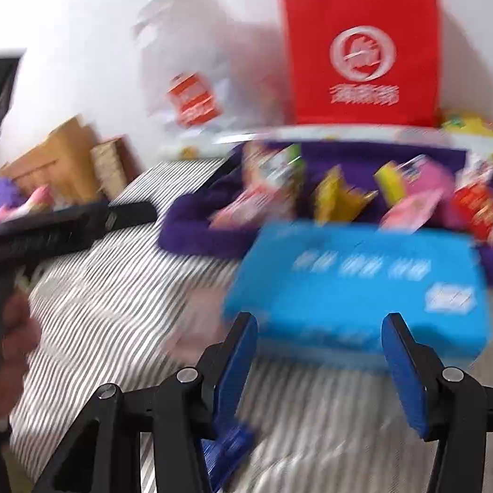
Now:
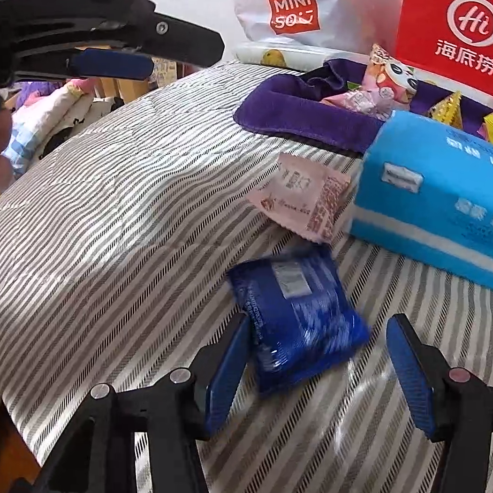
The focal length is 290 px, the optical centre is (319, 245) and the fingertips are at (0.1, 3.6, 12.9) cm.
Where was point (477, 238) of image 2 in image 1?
[338, 347]
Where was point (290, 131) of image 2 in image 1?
[198, 252]
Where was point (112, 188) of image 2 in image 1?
[80, 337]
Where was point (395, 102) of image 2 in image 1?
[274, 204]
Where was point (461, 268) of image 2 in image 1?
[346, 363]
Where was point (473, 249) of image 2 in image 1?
[344, 351]
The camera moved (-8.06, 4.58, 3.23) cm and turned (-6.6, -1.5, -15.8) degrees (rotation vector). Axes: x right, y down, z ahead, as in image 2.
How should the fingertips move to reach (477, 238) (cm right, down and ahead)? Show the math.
In image 1: (338, 347)
Lens distortion: too large to triangulate
Depth ≈ 13.4 cm
Right of the camera ≈ 8.2 cm
Down from the camera ≈ -0.4 cm
Offset = (right, down, depth) - fingertips = (8.2, -0.4, 13.4) - (0.1, 3.6, 12.9) = (8.1, -4.0, 0.5) cm
Is that point where the fingertips would close? no
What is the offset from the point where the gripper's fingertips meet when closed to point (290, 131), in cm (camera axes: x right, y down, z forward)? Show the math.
In image 1: (198, 252)
Lens distortion: too large to triangulate
Depth ≈ 23.5 cm
Right of the camera ≈ -2.5 cm
Down from the camera ≈ -9.9 cm
Offset = (right, down, depth) - fingertips = (-2.5, -9.9, 23.5) - (0.1, 3.6, 12.9) = (-2.6, -13.5, 10.6) cm
Is that point where the fingertips would close? no
